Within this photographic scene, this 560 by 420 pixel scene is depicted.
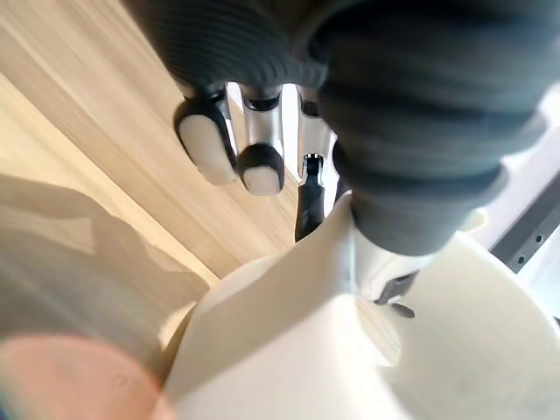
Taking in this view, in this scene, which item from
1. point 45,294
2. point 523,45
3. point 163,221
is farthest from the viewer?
point 163,221

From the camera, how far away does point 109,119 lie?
103 millimetres

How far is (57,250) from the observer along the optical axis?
0.266 ft

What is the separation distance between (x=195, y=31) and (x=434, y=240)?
7.5 centimetres

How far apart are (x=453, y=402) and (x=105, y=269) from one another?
4.77 inches

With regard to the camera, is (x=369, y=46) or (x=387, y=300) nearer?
(x=369, y=46)

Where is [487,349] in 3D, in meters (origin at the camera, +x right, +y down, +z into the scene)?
(0.061, 0.040, 0.080)

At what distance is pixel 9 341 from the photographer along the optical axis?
0.067 m

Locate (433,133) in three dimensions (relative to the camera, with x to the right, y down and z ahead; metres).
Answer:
(0.028, -0.016, 0.050)

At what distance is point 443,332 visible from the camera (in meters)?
0.088

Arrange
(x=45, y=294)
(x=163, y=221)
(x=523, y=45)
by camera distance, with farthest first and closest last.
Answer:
(x=163, y=221)
(x=45, y=294)
(x=523, y=45)

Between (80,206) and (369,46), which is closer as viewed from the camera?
(369,46)

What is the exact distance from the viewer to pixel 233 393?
0.096 meters

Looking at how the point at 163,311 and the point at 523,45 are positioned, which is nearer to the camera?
the point at 523,45

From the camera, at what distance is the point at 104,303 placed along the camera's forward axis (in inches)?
3.41

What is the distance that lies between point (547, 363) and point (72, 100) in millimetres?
207

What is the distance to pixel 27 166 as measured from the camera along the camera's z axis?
0.269ft

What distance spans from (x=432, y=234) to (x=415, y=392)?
0.194 ft

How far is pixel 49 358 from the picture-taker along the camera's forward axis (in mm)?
72

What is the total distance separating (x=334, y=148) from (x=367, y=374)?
0.073 meters

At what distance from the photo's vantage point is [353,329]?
0.266ft

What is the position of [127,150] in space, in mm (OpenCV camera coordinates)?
(-64, -27, 106)

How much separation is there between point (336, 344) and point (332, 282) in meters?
0.021
